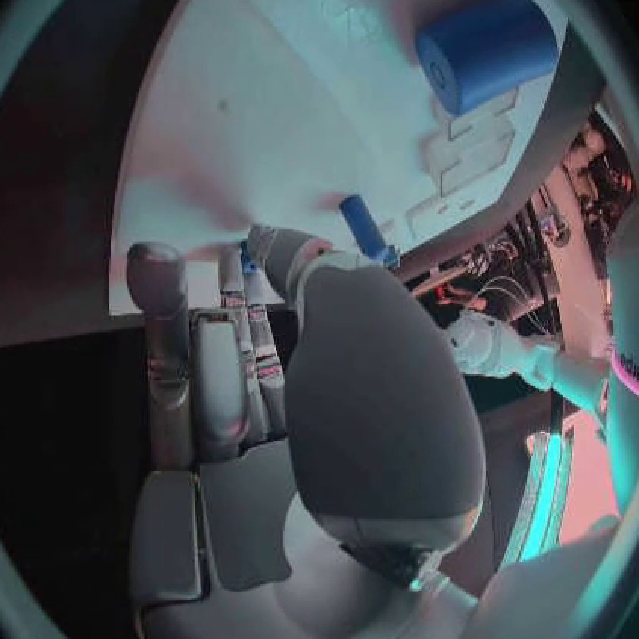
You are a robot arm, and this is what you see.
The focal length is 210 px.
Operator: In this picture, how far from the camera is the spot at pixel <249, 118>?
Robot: 7 cm
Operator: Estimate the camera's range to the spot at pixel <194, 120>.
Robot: 6 cm
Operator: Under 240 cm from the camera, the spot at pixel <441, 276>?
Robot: Yes
